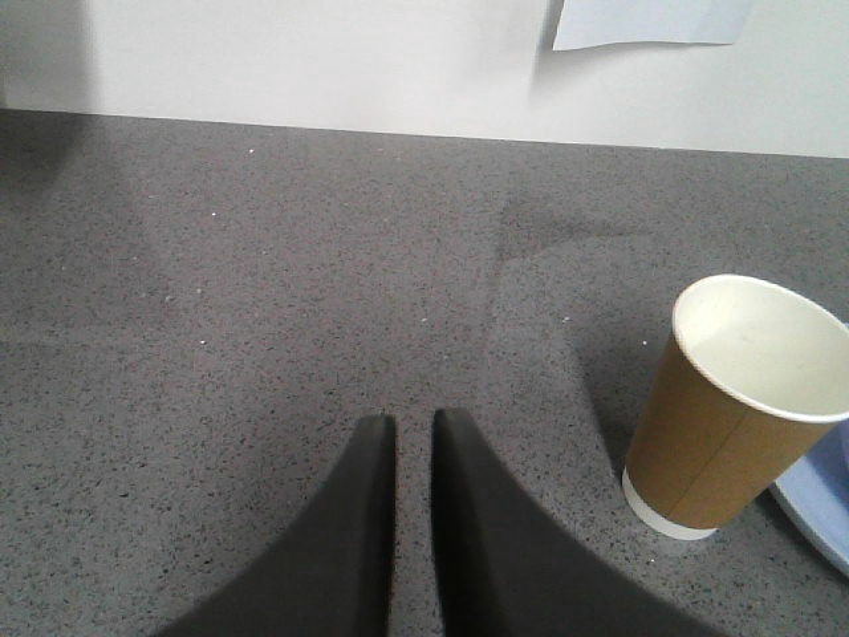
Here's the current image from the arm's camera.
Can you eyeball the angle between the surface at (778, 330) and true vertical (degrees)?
13
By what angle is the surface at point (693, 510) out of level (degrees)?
85
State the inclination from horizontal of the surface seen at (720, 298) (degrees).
76
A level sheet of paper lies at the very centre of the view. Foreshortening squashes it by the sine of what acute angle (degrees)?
44
